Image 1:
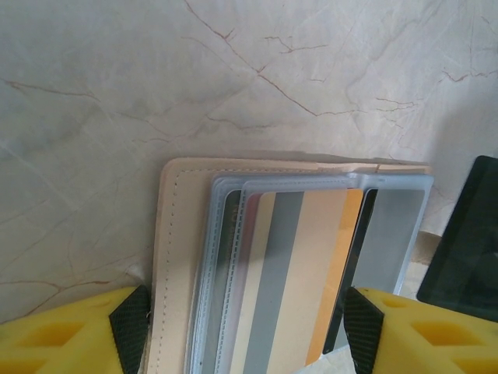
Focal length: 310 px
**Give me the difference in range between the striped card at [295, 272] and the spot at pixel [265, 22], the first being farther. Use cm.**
Around 3.1 centimeters

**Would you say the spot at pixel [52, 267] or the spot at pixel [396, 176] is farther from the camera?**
The spot at pixel [396, 176]

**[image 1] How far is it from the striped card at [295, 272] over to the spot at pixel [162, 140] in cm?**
Around 7.3 centimeters

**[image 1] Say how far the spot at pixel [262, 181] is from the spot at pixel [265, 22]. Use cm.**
Around 4.8 centimeters

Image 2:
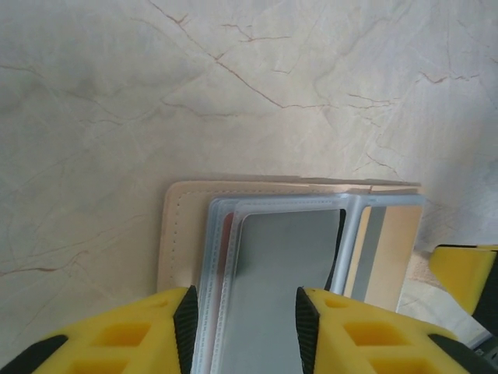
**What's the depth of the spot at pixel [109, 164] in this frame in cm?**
Around 8.3 centimeters

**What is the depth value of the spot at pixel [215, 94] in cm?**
Around 9.5 centimeters

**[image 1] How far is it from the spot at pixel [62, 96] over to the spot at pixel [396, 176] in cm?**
Around 14.1 centimeters

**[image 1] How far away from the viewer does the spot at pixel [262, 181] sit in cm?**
Around 10.0 centimeters

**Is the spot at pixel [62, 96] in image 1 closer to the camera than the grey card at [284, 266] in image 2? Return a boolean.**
True

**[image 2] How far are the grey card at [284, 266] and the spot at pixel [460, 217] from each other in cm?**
Around 17.8 centimeters

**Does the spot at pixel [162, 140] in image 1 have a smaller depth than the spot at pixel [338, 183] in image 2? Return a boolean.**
True

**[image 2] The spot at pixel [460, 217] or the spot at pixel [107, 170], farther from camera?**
The spot at pixel [460, 217]

